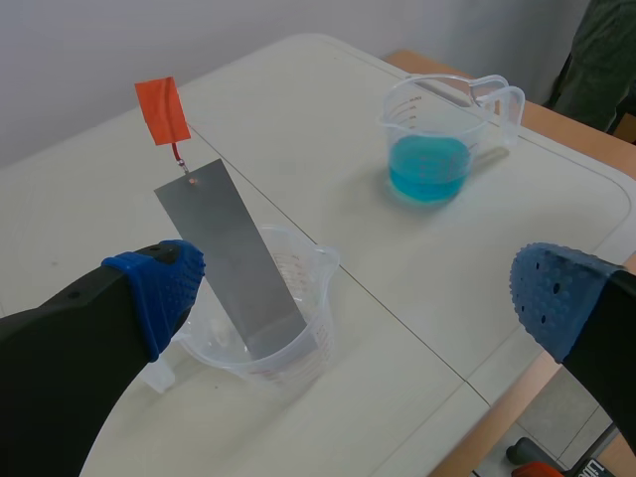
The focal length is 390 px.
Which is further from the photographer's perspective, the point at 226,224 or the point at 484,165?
the point at 484,165

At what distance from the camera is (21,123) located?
1.869ft

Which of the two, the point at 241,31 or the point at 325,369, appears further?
the point at 241,31

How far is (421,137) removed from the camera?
0.326 metres

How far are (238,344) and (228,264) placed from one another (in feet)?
0.251

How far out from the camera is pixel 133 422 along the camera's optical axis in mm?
272

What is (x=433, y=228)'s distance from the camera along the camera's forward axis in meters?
0.352

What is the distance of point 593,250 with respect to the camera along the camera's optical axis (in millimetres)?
319

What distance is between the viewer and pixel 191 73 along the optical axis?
68.7cm

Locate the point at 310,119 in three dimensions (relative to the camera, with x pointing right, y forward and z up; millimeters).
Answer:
(-13, 476, 154)

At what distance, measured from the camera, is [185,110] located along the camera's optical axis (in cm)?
51.5

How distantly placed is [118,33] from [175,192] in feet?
1.666

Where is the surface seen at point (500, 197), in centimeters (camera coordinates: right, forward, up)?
(16.8, 36.6, 4.6)

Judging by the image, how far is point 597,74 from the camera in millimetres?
1414

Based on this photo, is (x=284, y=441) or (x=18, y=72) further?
(x=18, y=72)

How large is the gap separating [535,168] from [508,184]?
0.122 ft

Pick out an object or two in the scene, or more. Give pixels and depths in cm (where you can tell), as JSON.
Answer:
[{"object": "clear plastic measuring beaker", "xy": [316, 299]}, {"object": "long grey metal plate", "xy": [234, 258], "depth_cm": 25.2}, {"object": "small orange-red tab handle", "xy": [161, 110], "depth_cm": 20.5}]

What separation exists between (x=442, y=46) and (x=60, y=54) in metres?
0.928
